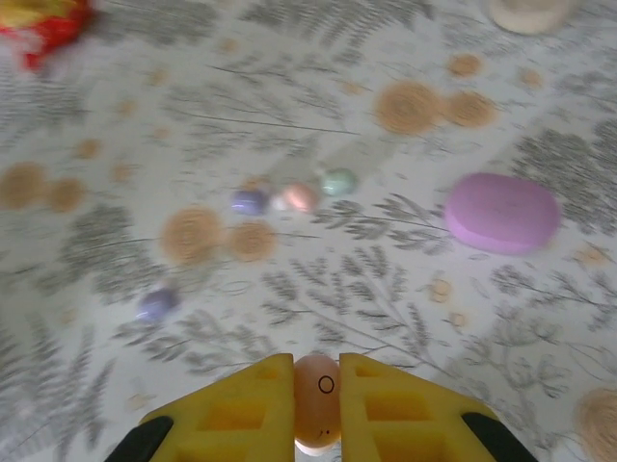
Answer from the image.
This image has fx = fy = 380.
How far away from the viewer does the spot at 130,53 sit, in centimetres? ~31.5 cm
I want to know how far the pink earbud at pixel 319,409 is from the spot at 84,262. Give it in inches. ~9.0 in
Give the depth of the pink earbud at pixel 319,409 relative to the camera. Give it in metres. ~0.086 m
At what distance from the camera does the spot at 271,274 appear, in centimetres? ~23.4 cm
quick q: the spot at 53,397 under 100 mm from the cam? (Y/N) N
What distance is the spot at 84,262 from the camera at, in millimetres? ~252 mm
